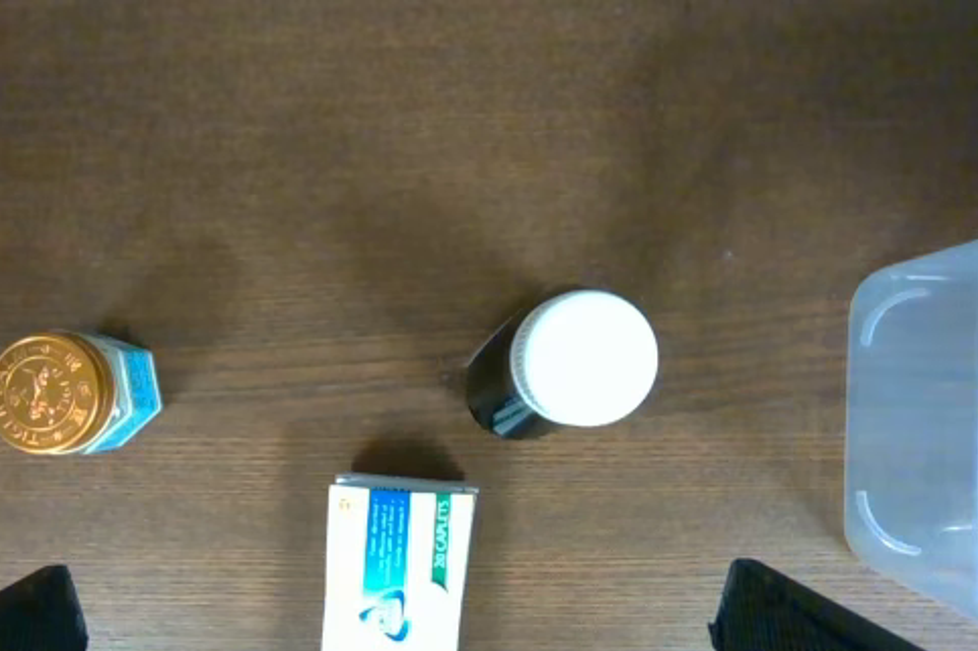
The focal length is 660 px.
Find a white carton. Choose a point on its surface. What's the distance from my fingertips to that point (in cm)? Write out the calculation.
Where the fingertips would meet: pixel (399, 600), depth ≈ 9.5 cm
White carton: pixel (396, 518), depth ≈ 22.3 cm
Ahead = object depth - fingertip depth = 22.3 - 9.5 = 12.8 cm
Right of the fingertips ≈ -0.2 cm
Down from the fingertips ≈ 1.7 cm
Distance = sqrt(ahead^2 + right^2 + down^2) = sqrt(12.8^2 + (-0.2)^2 + 1.7^2) = 12.9 cm
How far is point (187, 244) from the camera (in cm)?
26.0
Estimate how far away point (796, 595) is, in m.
0.080
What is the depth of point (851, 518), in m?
0.246
